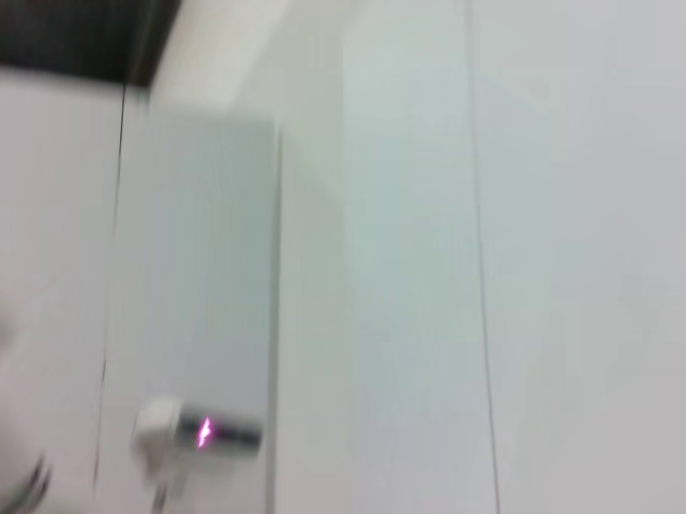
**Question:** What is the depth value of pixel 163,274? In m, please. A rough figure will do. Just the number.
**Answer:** 1.6

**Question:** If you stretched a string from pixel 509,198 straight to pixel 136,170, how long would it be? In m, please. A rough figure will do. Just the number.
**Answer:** 1.1

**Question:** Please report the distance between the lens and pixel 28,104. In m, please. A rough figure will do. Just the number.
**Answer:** 1.5

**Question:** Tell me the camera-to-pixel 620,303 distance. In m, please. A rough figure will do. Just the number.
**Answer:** 0.6

